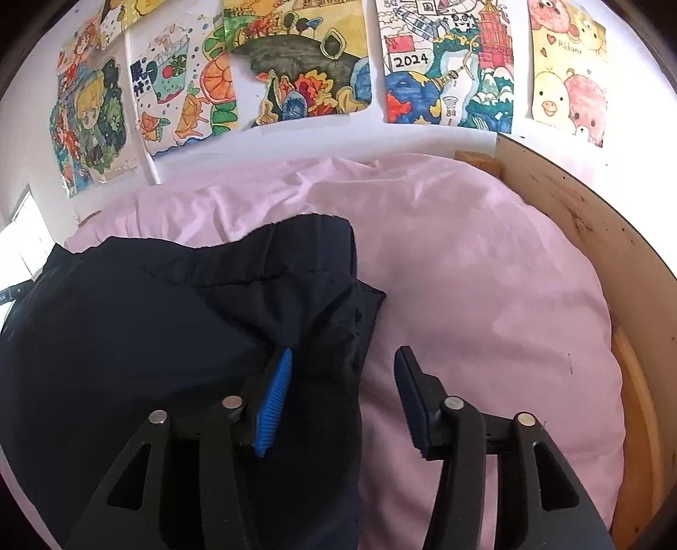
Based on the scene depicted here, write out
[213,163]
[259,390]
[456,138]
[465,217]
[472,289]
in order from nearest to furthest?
1. [259,390]
2. [472,289]
3. [465,217]
4. [456,138]
5. [213,163]

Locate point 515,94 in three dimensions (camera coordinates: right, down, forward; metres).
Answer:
(0.329, -0.359, 0.307)

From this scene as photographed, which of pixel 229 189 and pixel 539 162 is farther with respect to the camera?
pixel 229 189

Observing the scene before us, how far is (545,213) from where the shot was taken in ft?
0.837

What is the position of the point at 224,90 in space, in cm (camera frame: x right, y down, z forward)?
(-22.1, -37.1, 36.0)

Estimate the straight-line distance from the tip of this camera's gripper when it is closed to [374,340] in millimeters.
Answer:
57

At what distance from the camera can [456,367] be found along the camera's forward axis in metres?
0.145

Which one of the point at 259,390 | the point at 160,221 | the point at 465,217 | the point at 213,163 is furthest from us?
the point at 213,163

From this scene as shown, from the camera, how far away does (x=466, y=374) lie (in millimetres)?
139

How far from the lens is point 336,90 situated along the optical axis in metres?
0.367

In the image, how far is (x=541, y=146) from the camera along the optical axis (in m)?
0.365

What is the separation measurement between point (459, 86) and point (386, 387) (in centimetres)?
48.7

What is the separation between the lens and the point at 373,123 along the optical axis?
40.7 cm

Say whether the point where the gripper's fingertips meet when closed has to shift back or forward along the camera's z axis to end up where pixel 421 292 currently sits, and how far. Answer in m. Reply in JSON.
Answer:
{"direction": "forward", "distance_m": 0.056}

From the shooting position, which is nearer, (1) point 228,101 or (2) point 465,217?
(2) point 465,217

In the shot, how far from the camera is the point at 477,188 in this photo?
0.243 metres

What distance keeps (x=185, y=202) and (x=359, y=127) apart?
0.331 metres

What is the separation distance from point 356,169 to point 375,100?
0.151 m

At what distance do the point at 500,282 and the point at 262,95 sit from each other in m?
0.483

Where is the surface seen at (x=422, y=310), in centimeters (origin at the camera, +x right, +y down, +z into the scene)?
(5.7, 1.8, 17.7)

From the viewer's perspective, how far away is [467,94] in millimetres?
337

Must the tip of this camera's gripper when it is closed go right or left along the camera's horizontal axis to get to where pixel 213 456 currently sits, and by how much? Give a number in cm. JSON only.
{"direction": "left", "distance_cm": 3.4}

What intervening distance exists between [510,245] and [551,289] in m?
0.051

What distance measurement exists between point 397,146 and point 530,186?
25.1cm

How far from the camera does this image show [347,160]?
39.6 cm

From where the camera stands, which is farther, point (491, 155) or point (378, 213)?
point (491, 155)

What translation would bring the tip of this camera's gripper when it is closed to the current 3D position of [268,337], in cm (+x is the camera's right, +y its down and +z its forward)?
(-4.2, -0.6, 1.5)
